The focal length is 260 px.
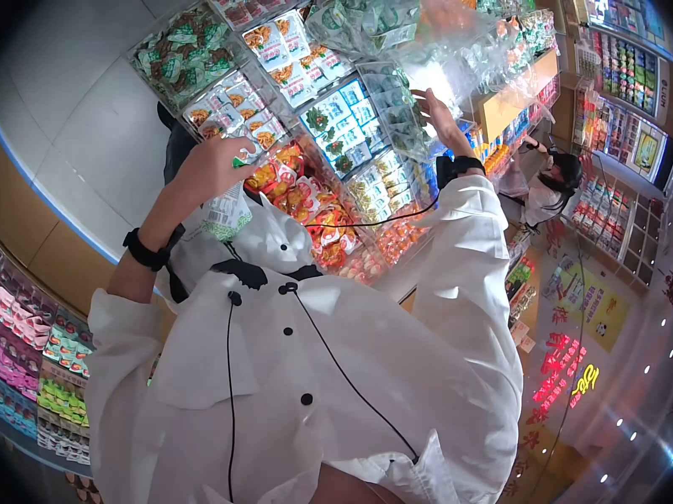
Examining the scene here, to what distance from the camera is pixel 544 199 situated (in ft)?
3.80

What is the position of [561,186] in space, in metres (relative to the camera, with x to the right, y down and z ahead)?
(1.268, -0.371, 1.001)

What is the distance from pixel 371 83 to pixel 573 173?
1.25m

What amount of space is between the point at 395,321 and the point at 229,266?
22.7 cm

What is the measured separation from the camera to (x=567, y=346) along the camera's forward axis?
257.2cm

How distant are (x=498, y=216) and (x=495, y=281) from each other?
0.12 m

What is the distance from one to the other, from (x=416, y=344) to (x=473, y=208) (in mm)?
219

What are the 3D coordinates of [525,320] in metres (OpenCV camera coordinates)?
(2.071, 0.765, 2.198)

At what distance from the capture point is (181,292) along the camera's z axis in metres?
0.33

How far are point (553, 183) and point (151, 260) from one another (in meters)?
1.73

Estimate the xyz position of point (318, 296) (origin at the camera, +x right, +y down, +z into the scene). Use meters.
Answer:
(-0.025, 0.062, 0.360)

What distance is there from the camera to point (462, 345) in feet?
0.83

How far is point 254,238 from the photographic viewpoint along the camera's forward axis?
39.5 cm

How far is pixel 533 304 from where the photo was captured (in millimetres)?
2194

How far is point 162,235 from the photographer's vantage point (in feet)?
0.86

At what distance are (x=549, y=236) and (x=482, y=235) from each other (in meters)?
2.94

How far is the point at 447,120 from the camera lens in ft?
1.39

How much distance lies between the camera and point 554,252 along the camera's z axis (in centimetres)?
217.9
